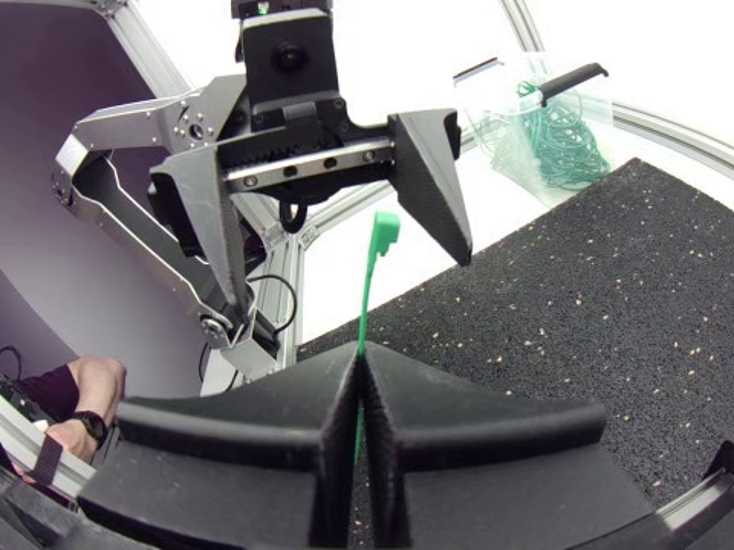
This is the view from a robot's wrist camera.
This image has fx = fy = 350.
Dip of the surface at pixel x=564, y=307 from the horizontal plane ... 0 degrees
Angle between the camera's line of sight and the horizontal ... 31 degrees
